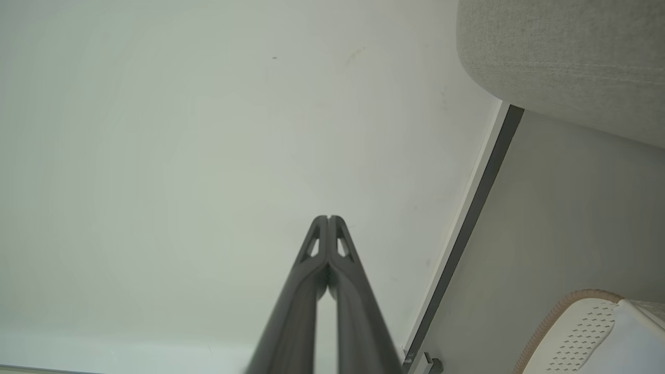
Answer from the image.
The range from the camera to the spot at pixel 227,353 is 1024 millimeters.
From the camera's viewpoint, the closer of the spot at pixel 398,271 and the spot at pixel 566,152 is the spot at pixel 566,152.
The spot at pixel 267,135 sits 609 millimeters from the camera.
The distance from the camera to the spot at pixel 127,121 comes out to 571 millimeters.
